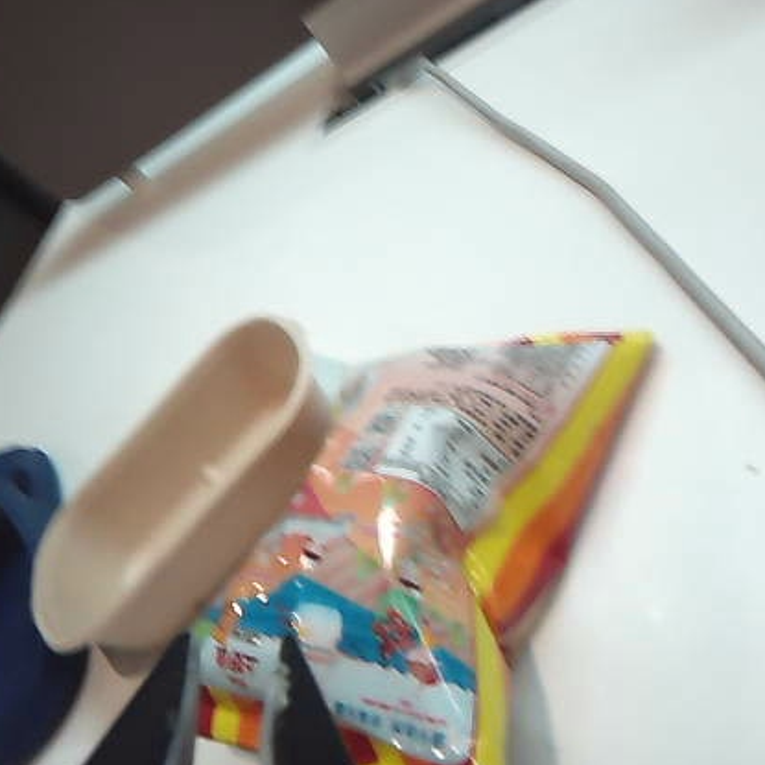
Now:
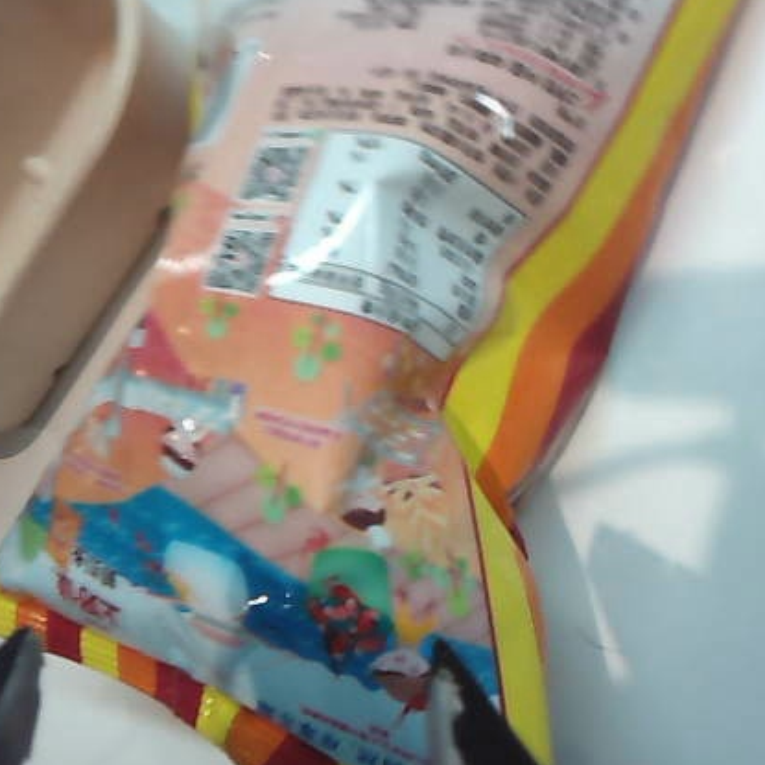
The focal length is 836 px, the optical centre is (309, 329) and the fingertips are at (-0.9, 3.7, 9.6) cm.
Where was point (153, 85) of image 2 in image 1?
[310, 408]
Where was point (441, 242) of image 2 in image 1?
[464, 465]
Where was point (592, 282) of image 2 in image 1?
[553, 512]
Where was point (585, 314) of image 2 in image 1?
[550, 531]
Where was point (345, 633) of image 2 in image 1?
[393, 639]
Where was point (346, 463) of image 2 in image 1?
[403, 550]
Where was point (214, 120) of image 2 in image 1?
[352, 403]
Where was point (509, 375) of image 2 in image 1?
[503, 555]
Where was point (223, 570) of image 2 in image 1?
[329, 614]
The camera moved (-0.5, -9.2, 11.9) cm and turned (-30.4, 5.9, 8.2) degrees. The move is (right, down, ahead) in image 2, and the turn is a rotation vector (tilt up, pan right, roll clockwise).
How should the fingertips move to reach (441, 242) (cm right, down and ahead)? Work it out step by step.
In image 1: (464, 465)
Lens distortion: small
Corrected for the turn = (464, 465) rotated by (30.4, -5.9, -8.2) degrees = (367, -11)
Disparity in y = -11 - 242 = -253 px
Pixels from centre = -11 - 329 = -340 px
Depth = (focal length × move down - pixels from centre × move ahead) / disparity = (836 × (-9.2) - (-340) × 11.9) / (-253) = (-7691.2 - (-4046)) / (-253) = -3645.2 / (-253) = 14.4 cm
Right of the camera = (x - centre x) × depth / focal length = (441 - 309) × 14.4 / 836 = 2.3 cm
Down from the camera = (y - centre y) × depth / focal length = (242 - 329) × 14.4 / 836 = -1.5 cm
Offset = (right, down, depth) - fingertips = (2.3, -1.5, 14.4) - (-0.9, 3.7, 9.6) = (3.2, -5.2, 4.8) cm
If I closed now, would that point be between the fingertips? no
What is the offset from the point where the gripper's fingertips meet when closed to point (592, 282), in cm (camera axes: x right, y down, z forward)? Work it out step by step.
In image 1: (553, 512)
Lens distortion: small
Corrected for the turn = (553, 512) rotated by (30.4, -5.9, -8.2) degrees = (459, 27)
Disparity in y = 27 - 282 = -255 px
Pixels from centre = 27 - 329 = -302 px
Depth = (focal length × move down - pixels from centre × move ahead) / disparity = (836 × (-9.2) - (-302) × 11.9) / (-255) = (-7691.2 - (-3593.8)) / (-255) = -4097.4 / (-255) = 16.1 cm
Right of the camera = (x - centre x) × depth / focal length = (592 - 309) × 16.1 / 836 = 5.5 cm
Down from the camera = (y - centre y) × depth / focal length = (282 - 329) × 16.1 / 836 = -0.9 cm
Offset = (right, down, depth) - fingertips = (5.5, -0.9, 16.1) - (-0.9, 3.7, 9.6) = (6.4, -4.6, 6.5) cm
If I closed now, would that point be between the fingertips? no
